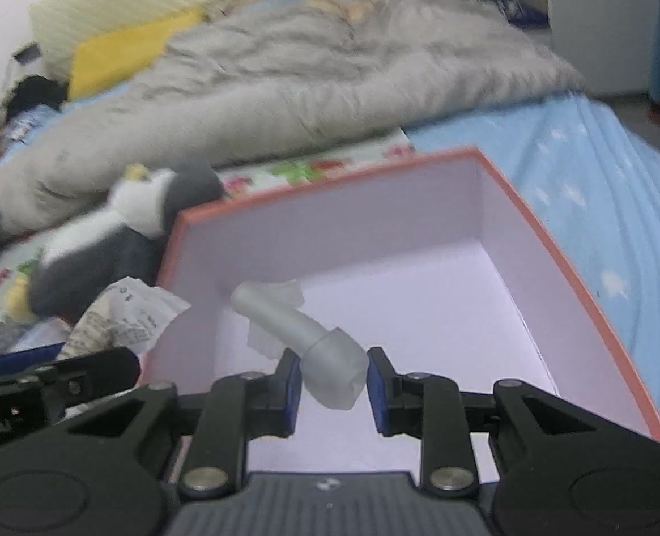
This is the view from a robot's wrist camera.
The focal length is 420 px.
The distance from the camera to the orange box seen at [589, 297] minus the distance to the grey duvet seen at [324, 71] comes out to -53.0 centimeters.
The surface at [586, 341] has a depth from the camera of 24.1 centimeters.
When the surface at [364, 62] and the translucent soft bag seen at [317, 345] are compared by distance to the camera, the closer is the translucent soft bag seen at [317, 345].
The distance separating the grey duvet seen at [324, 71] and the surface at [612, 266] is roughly 62.6 centimeters.
